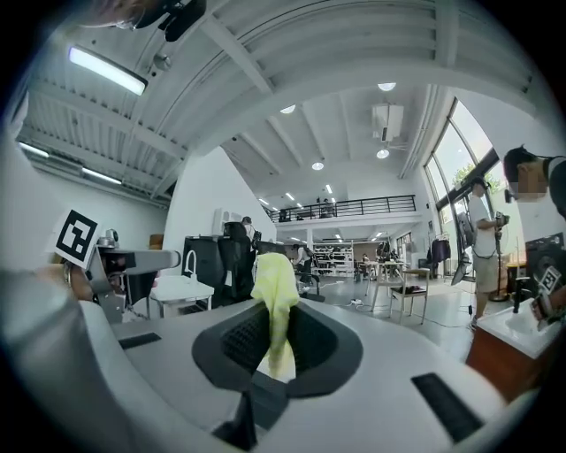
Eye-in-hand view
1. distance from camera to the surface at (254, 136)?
About 185.3 inches.
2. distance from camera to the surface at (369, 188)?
About 212.7 inches.
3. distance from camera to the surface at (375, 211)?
About 204.8 inches.
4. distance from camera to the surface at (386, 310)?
About 62.1 inches.
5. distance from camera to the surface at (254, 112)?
About 46.2 inches.
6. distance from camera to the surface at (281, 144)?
About 200.9 inches.
